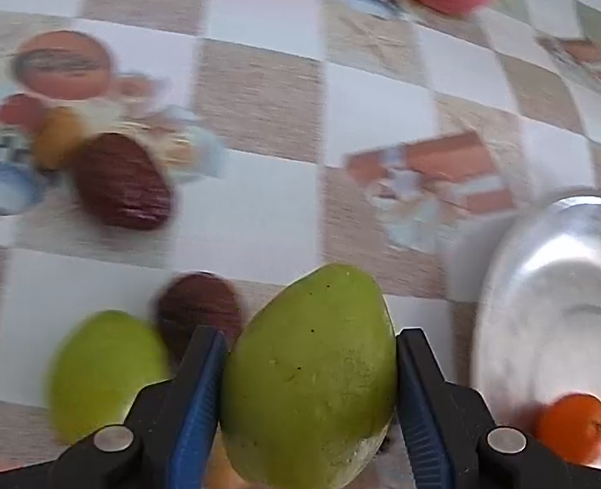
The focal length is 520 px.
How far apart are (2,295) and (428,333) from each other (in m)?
0.181

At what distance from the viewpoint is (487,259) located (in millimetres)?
256

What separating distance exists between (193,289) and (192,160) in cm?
7.0

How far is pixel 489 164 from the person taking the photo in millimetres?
274

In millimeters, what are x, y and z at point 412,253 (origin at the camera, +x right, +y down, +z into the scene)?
(53, 5, 243)

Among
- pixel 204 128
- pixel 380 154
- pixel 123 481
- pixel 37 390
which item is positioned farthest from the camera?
pixel 380 154

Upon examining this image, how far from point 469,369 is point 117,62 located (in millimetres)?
219

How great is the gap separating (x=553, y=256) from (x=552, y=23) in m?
0.237

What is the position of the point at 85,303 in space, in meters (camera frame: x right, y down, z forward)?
(-0.082, 0.023, 0.187)

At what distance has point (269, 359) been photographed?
0.099 meters

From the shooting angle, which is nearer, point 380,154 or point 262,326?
point 262,326

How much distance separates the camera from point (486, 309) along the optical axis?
0.206 metres

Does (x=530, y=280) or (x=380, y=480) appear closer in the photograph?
(x=380, y=480)

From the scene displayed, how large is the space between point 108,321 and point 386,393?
0.326 feet

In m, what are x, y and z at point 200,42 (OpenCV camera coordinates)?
(-0.050, -0.100, 0.242)

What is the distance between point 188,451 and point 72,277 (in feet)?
0.431

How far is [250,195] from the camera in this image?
0.226 meters

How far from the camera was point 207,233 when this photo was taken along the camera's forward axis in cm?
21.4

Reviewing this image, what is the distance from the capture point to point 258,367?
0.099 metres

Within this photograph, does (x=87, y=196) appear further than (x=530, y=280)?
No

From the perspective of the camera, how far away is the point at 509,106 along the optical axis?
297 mm

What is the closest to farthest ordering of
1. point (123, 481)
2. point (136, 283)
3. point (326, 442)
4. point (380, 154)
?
1. point (123, 481)
2. point (326, 442)
3. point (136, 283)
4. point (380, 154)

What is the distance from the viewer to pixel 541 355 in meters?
0.247
